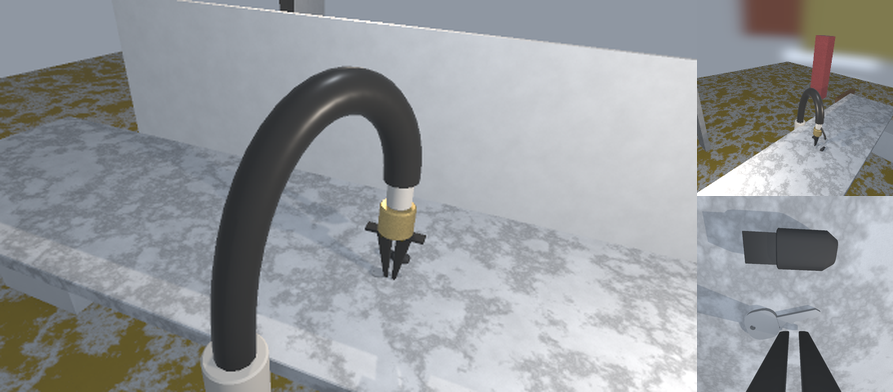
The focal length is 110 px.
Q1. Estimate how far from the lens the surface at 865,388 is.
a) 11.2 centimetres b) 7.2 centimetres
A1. a

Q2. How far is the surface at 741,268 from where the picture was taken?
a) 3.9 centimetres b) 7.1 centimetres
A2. b

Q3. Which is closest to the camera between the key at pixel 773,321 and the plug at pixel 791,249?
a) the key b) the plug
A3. b

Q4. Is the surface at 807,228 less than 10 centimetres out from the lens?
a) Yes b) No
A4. a

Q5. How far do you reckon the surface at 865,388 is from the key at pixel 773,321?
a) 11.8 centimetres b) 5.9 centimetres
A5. a

